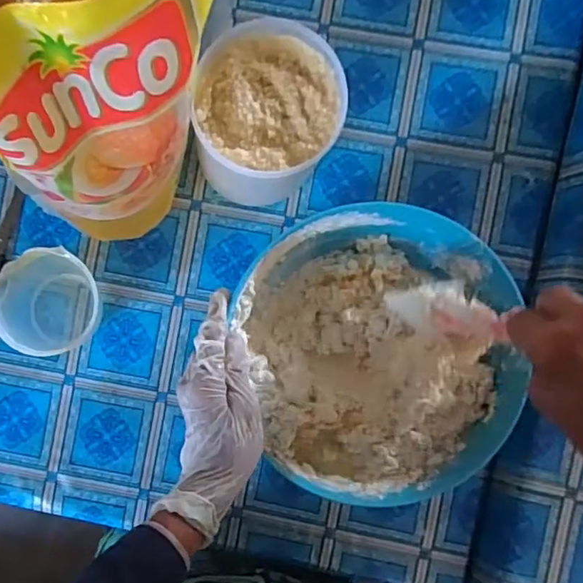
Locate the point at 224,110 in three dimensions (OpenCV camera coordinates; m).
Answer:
(-0.062, -0.150, 0.490)

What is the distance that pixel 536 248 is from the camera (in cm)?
61.9

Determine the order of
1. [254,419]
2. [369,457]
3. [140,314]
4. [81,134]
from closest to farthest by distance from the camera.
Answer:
[81,134], [254,419], [369,457], [140,314]

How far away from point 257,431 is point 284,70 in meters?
0.300

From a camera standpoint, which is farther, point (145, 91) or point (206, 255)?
point (206, 255)

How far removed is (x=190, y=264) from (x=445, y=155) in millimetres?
276

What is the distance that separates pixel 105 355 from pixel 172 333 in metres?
0.071

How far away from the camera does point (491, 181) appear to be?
2.024ft

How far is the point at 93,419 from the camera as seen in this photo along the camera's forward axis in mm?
527

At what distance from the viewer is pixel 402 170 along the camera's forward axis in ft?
1.994

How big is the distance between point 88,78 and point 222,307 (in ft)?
0.639

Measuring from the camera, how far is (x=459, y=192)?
2.006ft

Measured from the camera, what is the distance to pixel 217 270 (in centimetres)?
56.9

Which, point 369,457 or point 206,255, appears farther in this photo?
point 206,255

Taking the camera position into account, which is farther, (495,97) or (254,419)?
(495,97)

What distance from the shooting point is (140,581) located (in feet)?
1.171

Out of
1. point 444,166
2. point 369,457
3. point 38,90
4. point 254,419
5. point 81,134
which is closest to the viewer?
point 38,90

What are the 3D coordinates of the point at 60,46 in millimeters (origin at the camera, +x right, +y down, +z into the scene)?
(-140, -144, 330)

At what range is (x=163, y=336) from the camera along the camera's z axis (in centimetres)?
55.1

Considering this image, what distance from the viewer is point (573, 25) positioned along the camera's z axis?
0.643 metres

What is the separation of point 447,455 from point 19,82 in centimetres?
43.9

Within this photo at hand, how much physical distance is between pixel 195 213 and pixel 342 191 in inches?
5.83

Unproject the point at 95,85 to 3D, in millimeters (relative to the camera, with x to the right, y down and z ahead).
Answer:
(-127, -130, 355)
